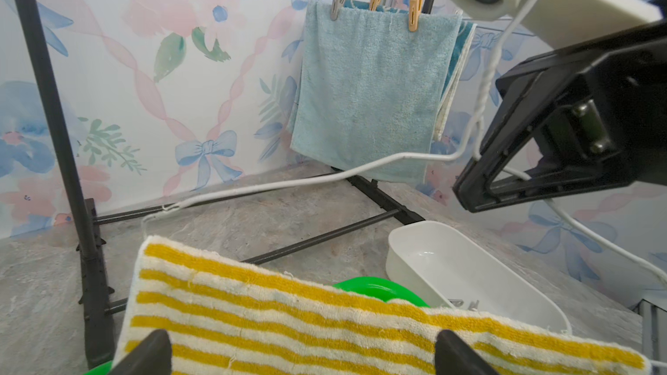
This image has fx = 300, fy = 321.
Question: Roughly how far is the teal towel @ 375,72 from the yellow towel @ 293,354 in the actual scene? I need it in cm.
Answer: 48.7 centimetres

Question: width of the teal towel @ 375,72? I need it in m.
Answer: 0.290 metres

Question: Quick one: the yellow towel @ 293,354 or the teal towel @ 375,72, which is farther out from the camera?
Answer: The teal towel

